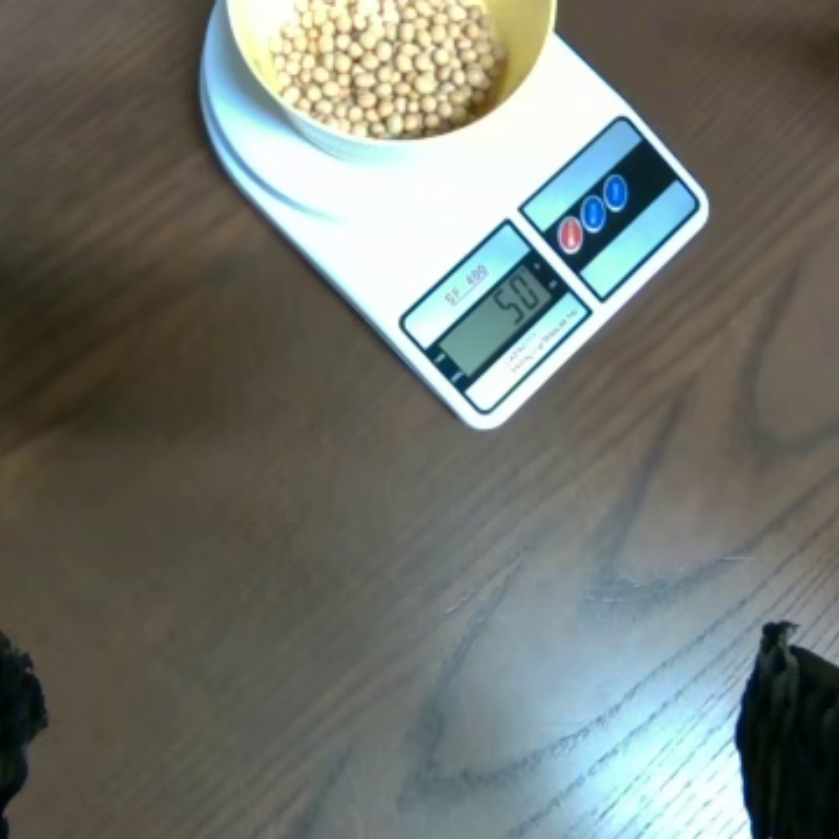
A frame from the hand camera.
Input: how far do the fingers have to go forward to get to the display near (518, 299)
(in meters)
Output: Still 0.247 m.
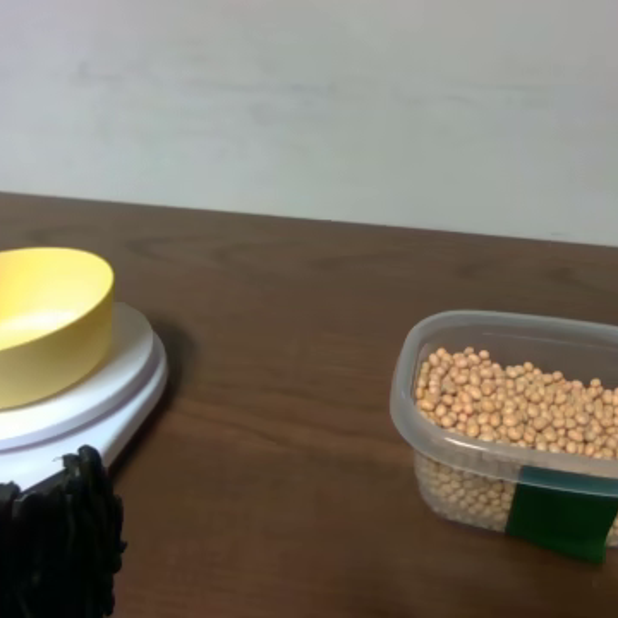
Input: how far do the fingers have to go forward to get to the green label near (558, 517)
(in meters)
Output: Still 0.123 m.
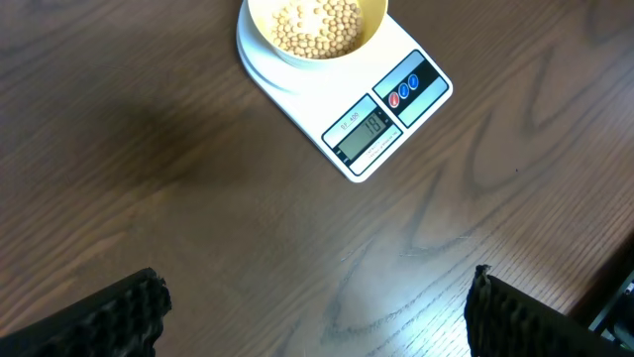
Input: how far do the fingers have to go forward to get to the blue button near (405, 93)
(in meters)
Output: Still 0.269 m.
